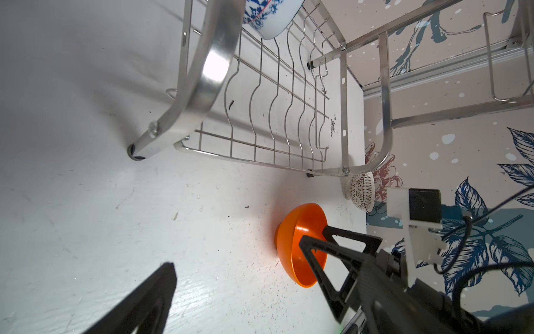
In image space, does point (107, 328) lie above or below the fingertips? In the frame, point (107, 328) is below the fingertips.
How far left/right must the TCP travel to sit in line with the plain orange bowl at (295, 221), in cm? Close to 4.4 cm right.
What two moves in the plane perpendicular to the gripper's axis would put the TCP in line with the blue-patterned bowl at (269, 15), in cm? The gripper should go 0.6 cm right and 12.5 cm up.
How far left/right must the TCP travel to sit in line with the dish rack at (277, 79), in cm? Close to 2.3 cm right.
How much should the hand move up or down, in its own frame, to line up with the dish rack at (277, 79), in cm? In the end effector's frame, the vertical correction needed to align with the dish rack at (277, 79) is 6.3 cm up.
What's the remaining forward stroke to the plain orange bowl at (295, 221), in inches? That'd be 5.5 in.
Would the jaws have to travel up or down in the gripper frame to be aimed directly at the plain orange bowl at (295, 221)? In gripper coordinates, pointing straight at the plain orange bowl at (295, 221) requires the gripper to move down.
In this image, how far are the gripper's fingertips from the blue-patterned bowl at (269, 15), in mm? Looks like 200 mm.
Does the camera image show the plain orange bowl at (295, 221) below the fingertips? No.
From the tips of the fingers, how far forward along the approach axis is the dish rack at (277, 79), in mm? Roughly 292 mm ahead of the tips.
